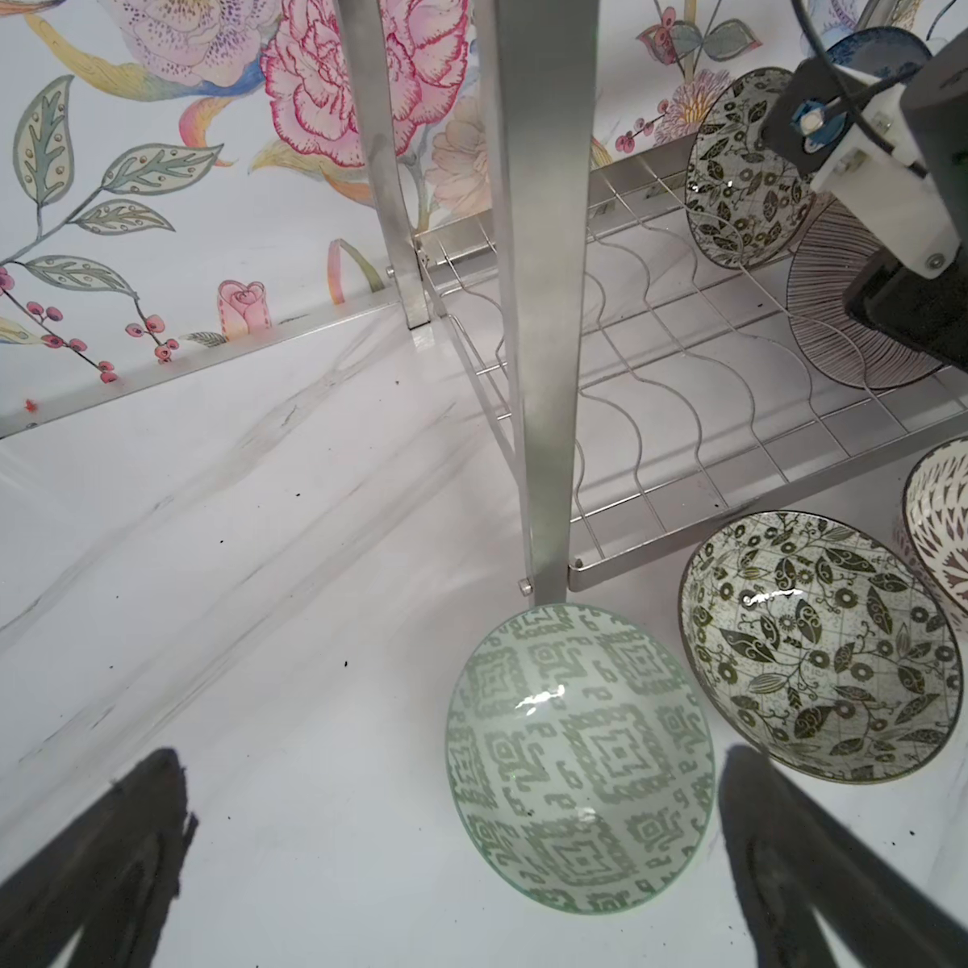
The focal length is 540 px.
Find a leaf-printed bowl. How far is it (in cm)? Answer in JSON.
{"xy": [824, 657], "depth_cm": 29.0}
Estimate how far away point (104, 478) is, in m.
0.439
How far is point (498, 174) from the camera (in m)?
0.113
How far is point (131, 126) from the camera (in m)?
0.384
